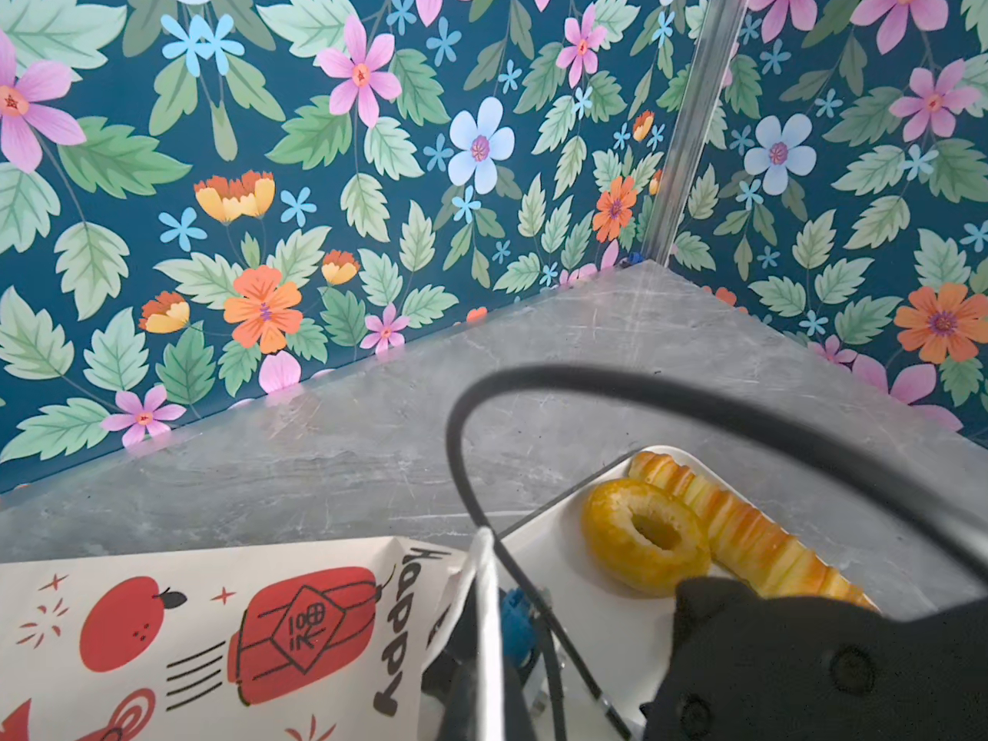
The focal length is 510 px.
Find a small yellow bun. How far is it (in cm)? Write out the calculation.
Position in the image: (644, 533)
Edge pixels: (623, 582), (668, 494)
Span in the image = sqrt((668 - 623)^2 + (582 - 494)^2) = 99 px
True span ≈ 7.7 cm
Depth = focal length * true span / span in the image = 510 * 7.7 / 99 = 39.7 cm
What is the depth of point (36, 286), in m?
0.372
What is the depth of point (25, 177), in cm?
34.0
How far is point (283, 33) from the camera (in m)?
0.386
